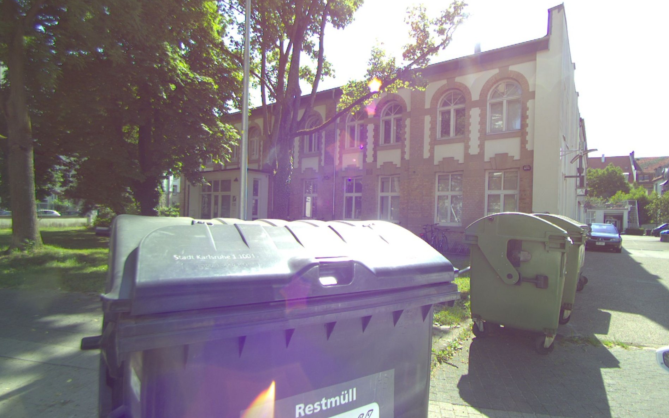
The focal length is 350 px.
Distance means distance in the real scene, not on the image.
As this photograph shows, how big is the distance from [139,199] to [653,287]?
17.5 m

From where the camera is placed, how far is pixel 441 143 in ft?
49.7

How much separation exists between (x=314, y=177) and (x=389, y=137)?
497 centimetres

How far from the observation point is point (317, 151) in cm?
1928

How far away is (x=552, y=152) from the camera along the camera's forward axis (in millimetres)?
12522

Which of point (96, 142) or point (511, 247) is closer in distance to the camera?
point (511, 247)

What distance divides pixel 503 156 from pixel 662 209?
6462 cm

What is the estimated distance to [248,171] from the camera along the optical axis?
20.4 meters

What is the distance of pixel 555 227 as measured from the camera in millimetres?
3784

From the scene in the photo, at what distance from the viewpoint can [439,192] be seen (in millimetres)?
15332

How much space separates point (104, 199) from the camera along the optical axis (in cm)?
1284

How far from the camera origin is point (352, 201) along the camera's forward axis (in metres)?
18.1

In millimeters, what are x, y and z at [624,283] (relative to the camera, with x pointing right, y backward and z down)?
(6373, -7613, 1568)

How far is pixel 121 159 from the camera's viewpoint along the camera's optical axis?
43.2 ft

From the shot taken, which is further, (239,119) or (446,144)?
(446,144)

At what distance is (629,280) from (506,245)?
6583 mm

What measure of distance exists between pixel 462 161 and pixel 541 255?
38.1 ft

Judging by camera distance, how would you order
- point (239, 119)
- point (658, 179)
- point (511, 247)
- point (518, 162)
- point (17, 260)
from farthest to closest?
point (658, 179) > point (518, 162) > point (17, 260) > point (239, 119) > point (511, 247)

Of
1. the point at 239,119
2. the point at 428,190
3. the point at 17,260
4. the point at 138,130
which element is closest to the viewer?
the point at 239,119

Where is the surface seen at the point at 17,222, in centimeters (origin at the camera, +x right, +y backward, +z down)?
(-738, -814, 30)

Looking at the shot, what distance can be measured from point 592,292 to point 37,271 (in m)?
10.7

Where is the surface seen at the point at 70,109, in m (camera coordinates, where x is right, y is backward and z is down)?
(-9.93, -13.19, -3.63)

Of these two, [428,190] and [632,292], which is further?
[428,190]
